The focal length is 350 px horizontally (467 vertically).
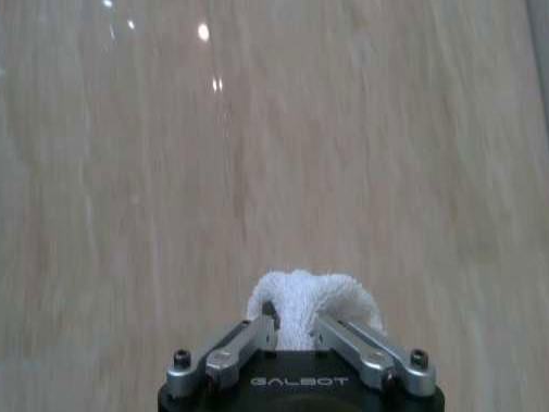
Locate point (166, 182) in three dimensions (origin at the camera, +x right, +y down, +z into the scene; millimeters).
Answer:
(-77, -13, 253)

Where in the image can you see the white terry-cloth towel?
(307, 299)

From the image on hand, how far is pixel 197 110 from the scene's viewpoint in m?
0.257

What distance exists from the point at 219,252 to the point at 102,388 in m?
0.106

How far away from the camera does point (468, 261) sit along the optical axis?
0.264 metres

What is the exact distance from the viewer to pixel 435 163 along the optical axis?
26.9cm

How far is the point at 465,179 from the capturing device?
271 mm

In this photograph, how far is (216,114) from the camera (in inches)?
10.13

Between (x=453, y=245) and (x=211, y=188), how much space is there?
0.181m

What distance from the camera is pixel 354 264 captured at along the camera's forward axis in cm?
25.0

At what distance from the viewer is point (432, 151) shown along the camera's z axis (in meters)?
0.270

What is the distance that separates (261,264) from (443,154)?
15.1 cm

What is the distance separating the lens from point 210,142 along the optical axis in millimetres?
256

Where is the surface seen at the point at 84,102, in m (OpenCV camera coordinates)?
(-0.139, -0.057, 0.255)

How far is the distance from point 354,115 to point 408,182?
5.4 centimetres
